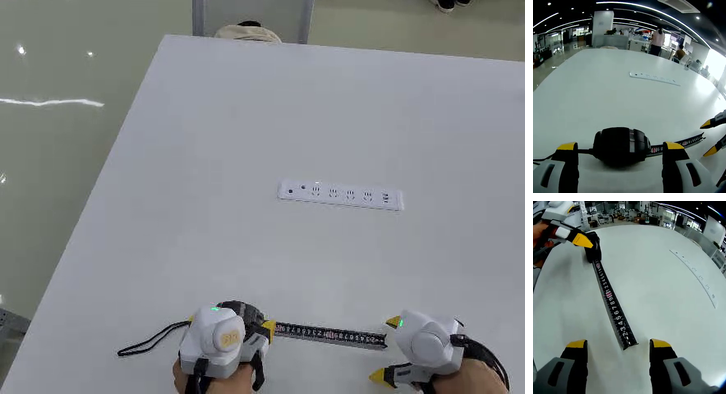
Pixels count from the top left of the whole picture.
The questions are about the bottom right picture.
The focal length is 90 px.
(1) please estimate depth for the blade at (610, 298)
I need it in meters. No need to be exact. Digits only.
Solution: 0.16
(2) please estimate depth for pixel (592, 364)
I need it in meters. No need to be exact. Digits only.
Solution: 0.10
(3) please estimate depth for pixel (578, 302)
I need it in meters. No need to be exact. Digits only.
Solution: 0.16
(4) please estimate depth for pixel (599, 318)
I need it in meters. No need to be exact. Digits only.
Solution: 0.15
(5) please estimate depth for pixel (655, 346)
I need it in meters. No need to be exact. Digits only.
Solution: 0.08
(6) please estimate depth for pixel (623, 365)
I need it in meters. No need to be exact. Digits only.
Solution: 0.11
